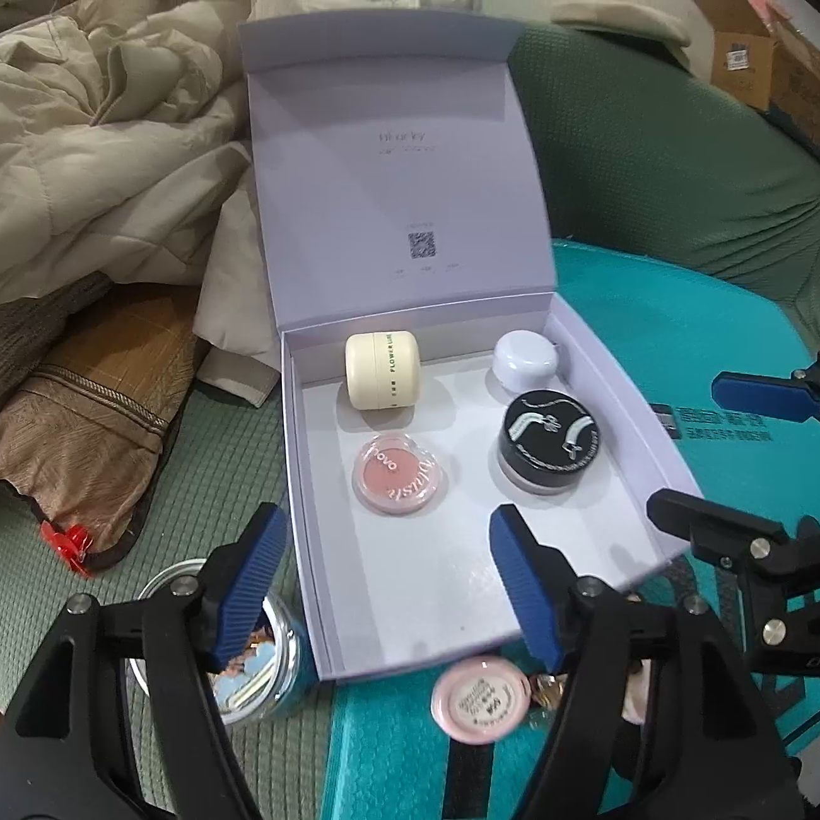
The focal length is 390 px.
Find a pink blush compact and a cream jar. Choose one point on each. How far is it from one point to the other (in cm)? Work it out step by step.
Pink blush compact: at (402, 480), depth ≈ 23.0 cm
Cream jar: at (383, 373), depth ≈ 24.1 cm
Offset across the image ≈ 6.6 cm
Depth offset = 24.1 - 23.0 = 1.1 cm
Total distance = √(offset across the image² + depth offset²) = √(6.6² + 1.1²) = 6.7 cm
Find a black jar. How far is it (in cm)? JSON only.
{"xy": [550, 442], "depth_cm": 21.8}
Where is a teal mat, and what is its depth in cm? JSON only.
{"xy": [685, 354], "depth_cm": 31.7}
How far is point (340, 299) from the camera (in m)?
0.257
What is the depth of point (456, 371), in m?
0.299
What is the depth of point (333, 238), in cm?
24.6
